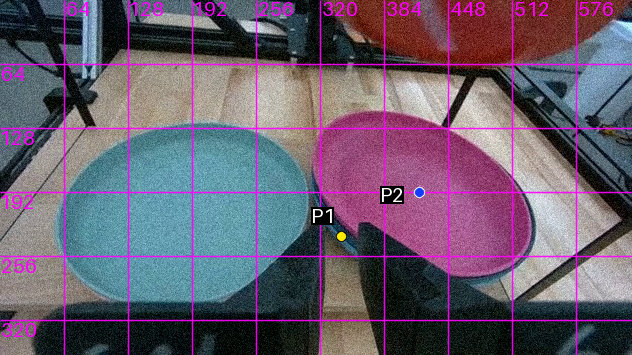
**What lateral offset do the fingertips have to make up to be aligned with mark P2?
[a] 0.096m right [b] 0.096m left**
a

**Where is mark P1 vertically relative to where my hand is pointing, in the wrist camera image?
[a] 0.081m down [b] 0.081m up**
a

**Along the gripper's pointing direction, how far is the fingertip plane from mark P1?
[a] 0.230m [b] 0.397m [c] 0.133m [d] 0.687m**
c

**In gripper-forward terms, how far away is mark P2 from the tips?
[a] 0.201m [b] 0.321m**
a

